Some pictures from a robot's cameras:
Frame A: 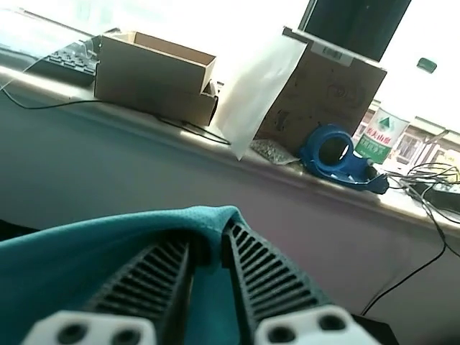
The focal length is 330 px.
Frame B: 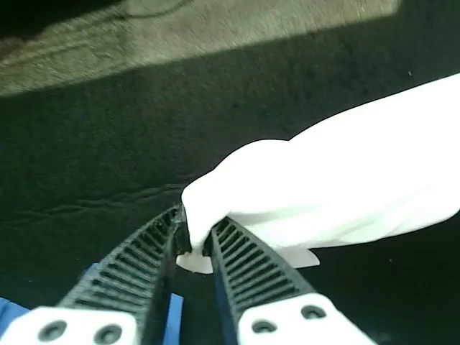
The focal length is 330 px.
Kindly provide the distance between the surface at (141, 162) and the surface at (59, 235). Close to 11.2 centimetres.
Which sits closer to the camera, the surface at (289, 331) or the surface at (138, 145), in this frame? Going with the surface at (289, 331).
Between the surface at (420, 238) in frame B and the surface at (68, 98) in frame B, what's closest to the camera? I'd say the surface at (420, 238) in frame B.
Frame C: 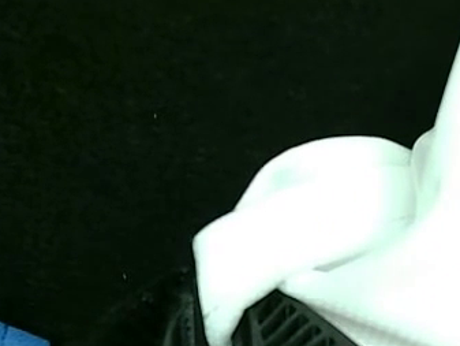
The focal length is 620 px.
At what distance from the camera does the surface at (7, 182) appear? About 17.9 centimetres from the camera.
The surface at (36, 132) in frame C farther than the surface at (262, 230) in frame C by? by 4.3 centimetres
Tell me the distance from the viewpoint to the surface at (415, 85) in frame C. Roughly 16.2 centimetres.
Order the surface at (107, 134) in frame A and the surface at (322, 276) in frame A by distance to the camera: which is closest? The surface at (107, 134) in frame A is nearer.
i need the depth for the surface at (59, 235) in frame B Maybe 33.5 centimetres.
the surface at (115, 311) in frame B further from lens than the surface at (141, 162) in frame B No.
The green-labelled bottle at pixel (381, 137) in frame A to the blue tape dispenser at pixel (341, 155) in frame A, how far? It comes to 7.8 centimetres.
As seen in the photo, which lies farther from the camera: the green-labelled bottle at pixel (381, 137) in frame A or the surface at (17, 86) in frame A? The more distant is the green-labelled bottle at pixel (381, 137) in frame A.
